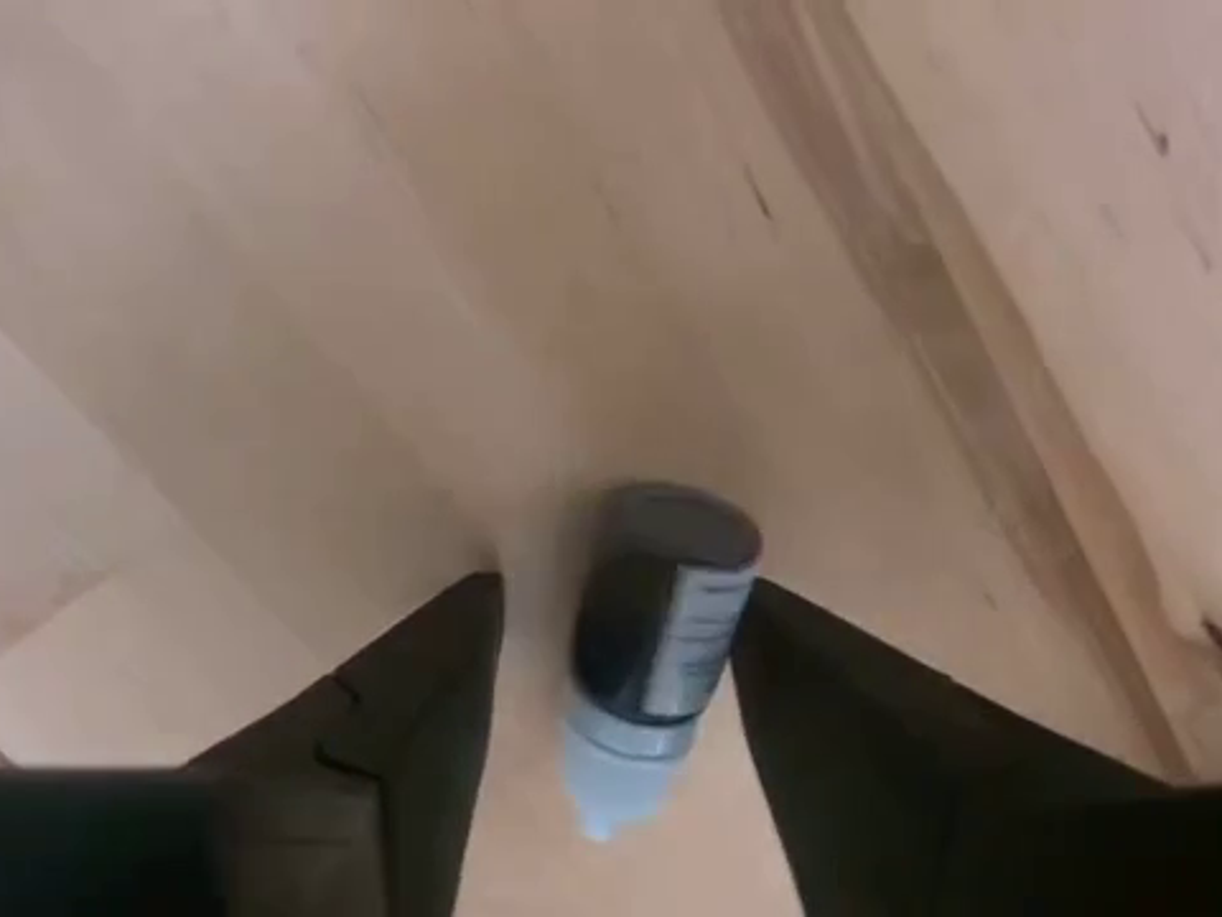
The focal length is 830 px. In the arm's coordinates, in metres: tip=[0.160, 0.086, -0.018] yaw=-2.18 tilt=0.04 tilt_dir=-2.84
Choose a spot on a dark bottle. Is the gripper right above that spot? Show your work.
Dark bottle: at (650, 645)
Where the gripper would land: (628, 603)
Gap right in the image ≈ 0.001 m
Gap up in the image ≈ 0.003 m
Image right, in the arm's axes = (cos(yaw), sin(yaw)) = (cos(-2.18), sin(-2.18)) = (-0.572, -0.820)
Image up, in the arm's axes = (-sin(yaw), cos(yaw)) = (0.820, -0.572)
Move = gap right * image right + gap up * image up = 0.001 * (-0.572, -0.820) + 0.003 * (0.820, -0.572) = (0.002, -0.003) m
Target = tip + move = (0.160, 0.086) + (0.002, -0.003) = (0.162, 0.083) m
Length of the move = sqrt(0.002^2 + (-0.003)^2) = 0.004 m
Lined up (within 0.02 m)? 0.004 < 0.02, so yes
